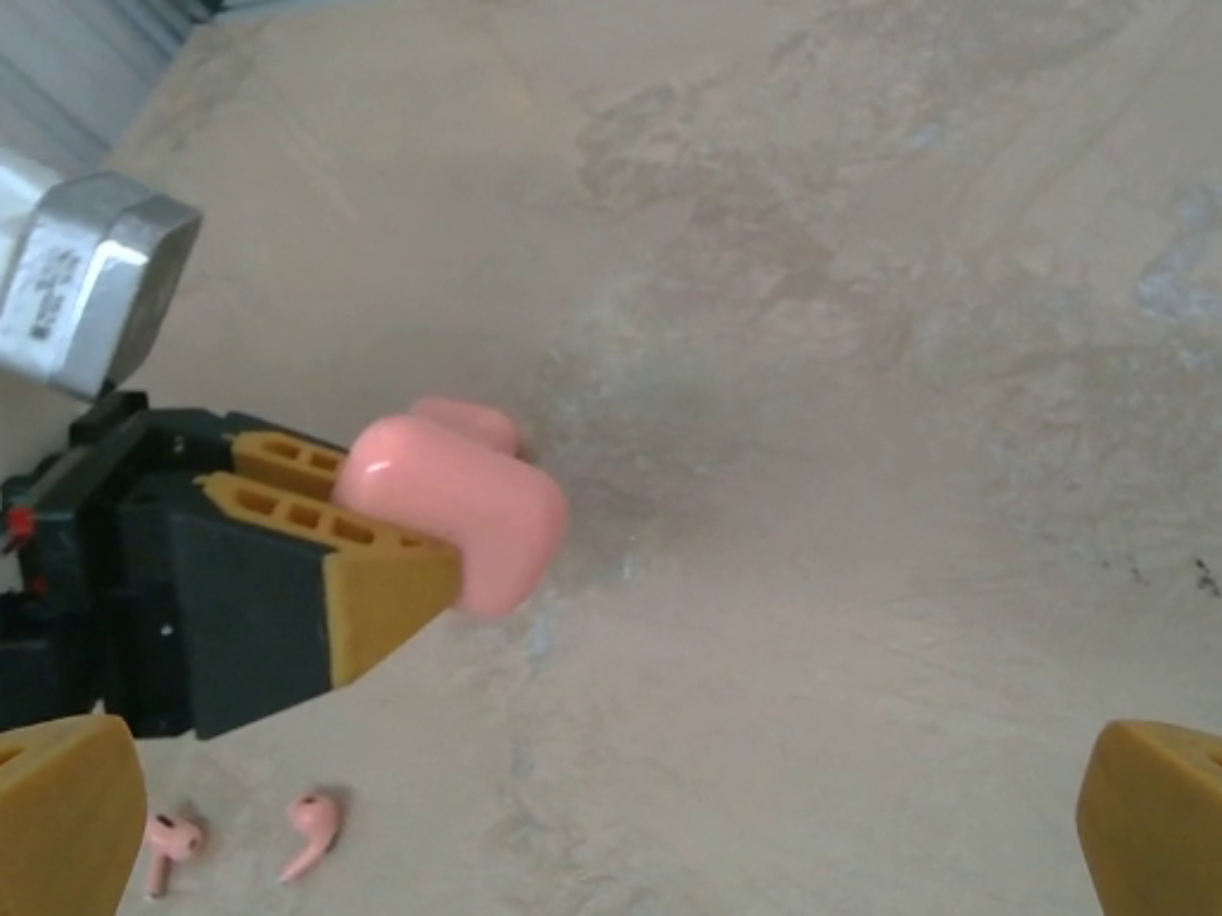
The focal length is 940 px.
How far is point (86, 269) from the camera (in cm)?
19.5
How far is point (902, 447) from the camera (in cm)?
32.5
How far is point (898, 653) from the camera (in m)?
0.292
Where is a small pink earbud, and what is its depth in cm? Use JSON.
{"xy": [314, 812], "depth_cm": 34.2}
